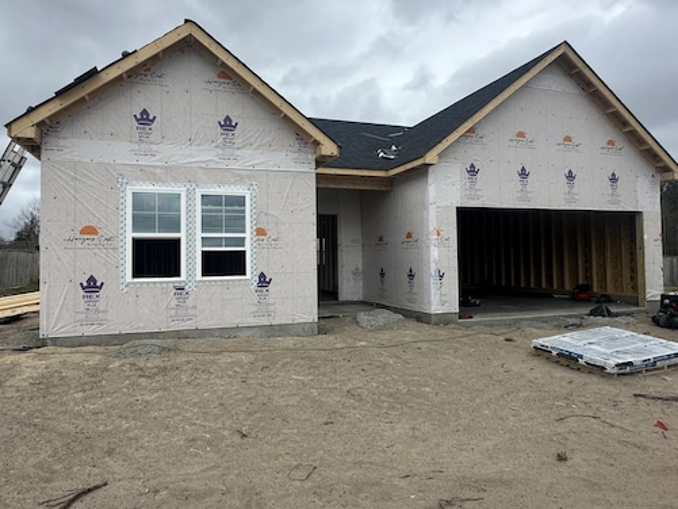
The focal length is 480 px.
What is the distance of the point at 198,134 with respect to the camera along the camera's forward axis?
352 inches

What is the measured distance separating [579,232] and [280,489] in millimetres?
15688

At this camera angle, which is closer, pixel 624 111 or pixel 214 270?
pixel 214 270

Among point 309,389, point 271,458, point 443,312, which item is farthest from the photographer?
point 443,312

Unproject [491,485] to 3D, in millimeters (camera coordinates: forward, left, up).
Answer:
(4002, -1234, -1870)

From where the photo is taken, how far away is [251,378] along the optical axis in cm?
672

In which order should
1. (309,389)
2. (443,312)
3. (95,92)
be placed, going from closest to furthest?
(309,389)
(95,92)
(443,312)

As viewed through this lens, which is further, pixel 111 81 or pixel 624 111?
pixel 624 111

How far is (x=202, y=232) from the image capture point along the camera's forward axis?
29.1 ft

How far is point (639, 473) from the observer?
4370mm

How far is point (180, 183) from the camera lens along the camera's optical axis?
8.75 m

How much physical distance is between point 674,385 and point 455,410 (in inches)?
143

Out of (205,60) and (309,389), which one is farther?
(205,60)

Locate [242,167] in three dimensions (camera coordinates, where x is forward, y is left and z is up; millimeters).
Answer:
(9251, 1891, 1714)

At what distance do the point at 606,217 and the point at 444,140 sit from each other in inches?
299

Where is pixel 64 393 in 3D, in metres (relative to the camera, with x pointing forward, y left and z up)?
(5.76, 3.40, -1.72)

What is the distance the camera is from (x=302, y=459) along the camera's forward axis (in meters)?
4.34

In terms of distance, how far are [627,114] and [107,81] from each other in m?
12.5

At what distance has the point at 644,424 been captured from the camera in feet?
18.4

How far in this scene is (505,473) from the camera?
14.0ft

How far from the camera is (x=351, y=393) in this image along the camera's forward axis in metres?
6.30

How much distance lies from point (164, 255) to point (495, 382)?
6057mm

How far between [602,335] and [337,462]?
6.78m
